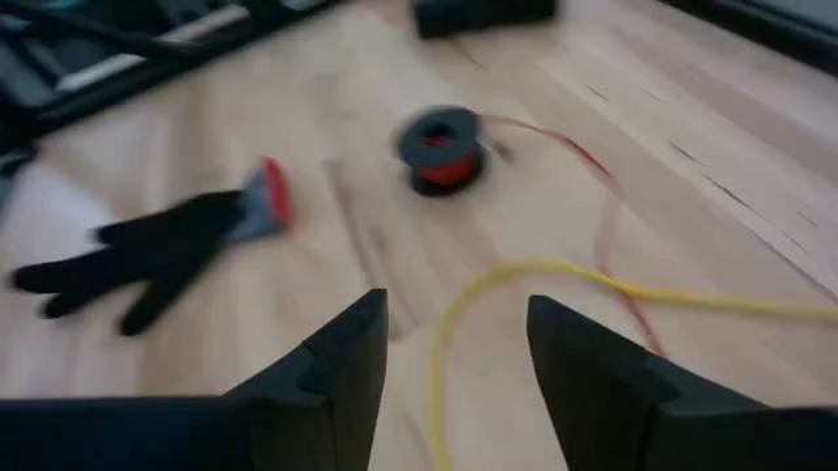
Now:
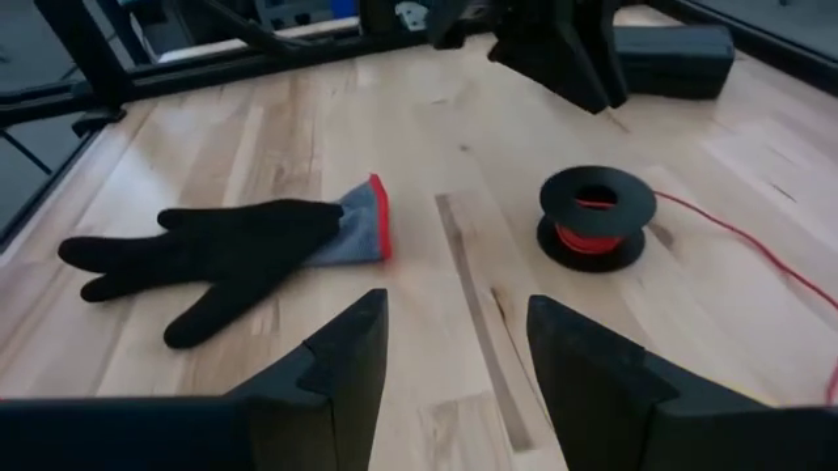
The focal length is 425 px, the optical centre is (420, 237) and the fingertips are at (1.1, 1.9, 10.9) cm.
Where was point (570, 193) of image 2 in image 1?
[417, 137]
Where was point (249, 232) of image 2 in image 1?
[172, 230]
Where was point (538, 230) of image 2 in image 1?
[409, 172]
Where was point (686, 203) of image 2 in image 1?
[520, 122]
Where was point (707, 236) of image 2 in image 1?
[539, 146]
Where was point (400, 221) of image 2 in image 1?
[295, 192]
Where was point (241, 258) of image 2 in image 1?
[169, 253]
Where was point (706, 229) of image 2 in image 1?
[538, 140]
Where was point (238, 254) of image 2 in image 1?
[166, 251]
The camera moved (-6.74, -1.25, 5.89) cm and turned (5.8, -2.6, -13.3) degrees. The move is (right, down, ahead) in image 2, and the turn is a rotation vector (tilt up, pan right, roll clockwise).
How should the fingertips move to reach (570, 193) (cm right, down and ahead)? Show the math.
In image 1: (417, 137)
Lens distortion: small
With the camera's turn undone = (417, 137) rotated by (-5.8, 2.6, 13.3) degrees = (454, 185)
Parallax in x = 454 − 570 = -116 px
Pixels from centre = 454 − 420 = 34 px
Depth = (focal length × move right − pixels from centre × move ahead) / parallax = (425 × (-6.74) − 34 × 5.89) / (-116) = (-2864.5 − 200.26) / (-116) = -3064.76 / (-116) = 26.4 cm
Right of the camera = (x − centre x) × depth / focal length = (570 − 420) × 26.4 / 425 = 9.3 cm
Down from the camera = (y − centre y) × depth / focal length = (193 − 237) × 26.4 / 425 = -2.7 cm
Offset = (right, down, depth) − fingertips = (9.3, -2.7, 26.4) − (1.1, 1.9, 10.9) = (8.2, -4.6, 15.5) cm
Would the fingertips close on that exact spot? no
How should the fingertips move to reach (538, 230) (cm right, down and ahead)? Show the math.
In image 1: (409, 172)
Lens distortion: small
With the camera's turn undone = (409, 172) rotated by (-5.8, 2.6, 13.3) degrees = (438, 217)
Parallax in x = 438 − 538 = -100 px
Pixels from centre = 438 − 420 = 18 px
Depth = (focal length × move right − pixels from centre × move ahead) / parallax = (425 × (-6.74) − 18 × 5.89) / (-100) = (-2864.5 − 106.02) / (-100) = -2970.52 / (-100) = 29.7 cm
Right of the camera = (x − centre x) × depth / focal length = (538 − 420) × 29.7 / 425 = 8.2 cm
Down from the camera = (y − centre y) × depth / focal length = (230 − 237) × 29.7 / 425 = -0.5 cm
Offset = (right, down, depth) − fingertips = (8.2, -0.5, 29.7) − (1.1, 1.9, 10.9) = (7.1, -2.4, 18.8) cm
Would the fingertips close on that exact spot? no
